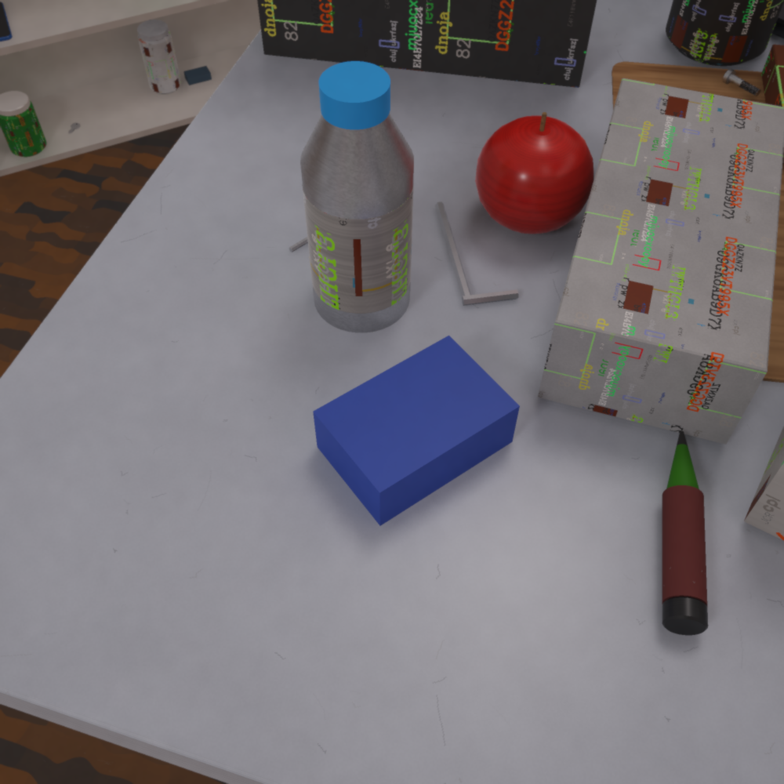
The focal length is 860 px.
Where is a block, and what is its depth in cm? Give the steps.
Pixel: (415, 428)
Edges: (338, 473), (490, 377)
Size in pixels = sqrt((490 - 338)^2 + (473 - 377)^2) = 180 px
Physical size ≈ 8.2 cm
Depth = focal length * physical size / size in pixels = 860 * 8.2 / 180 = 39.2 cm
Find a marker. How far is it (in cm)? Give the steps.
Pixel: (684, 548)
Edges: (662, 533), (704, 533)
Size in pixels = 704 - 662 = 42 px
Physical size ≈ 1.7 cm
Depth = focal length * physical size / size in pixels = 860 * 1.7 / 42 = 34.8 cm
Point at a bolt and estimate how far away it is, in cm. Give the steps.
Pixel: (739, 82)
Edges: (725, 74), (760, 92)
Size in pixels = sqrt((760 - 725)^2 + (92 - 74)^2) = 39 px
Physical size ≈ 2.6 cm
Depth = focal length * physical size / size in pixels = 860 * 2.6 / 39 = 57.3 cm
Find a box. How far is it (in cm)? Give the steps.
Pixel: (673, 264)
Edges: (580, 232), (773, 280)
Size in pixels = sqrt((773 - 580)^2 + (280 - 232)^2) = 199 px
Physical size ≈ 8.9 cm
Depth = focal length * physical size / size in pixels = 860 * 8.9 / 199 = 38.5 cm
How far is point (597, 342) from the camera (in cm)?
37.8
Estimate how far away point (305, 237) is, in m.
0.49
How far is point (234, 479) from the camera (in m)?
0.40
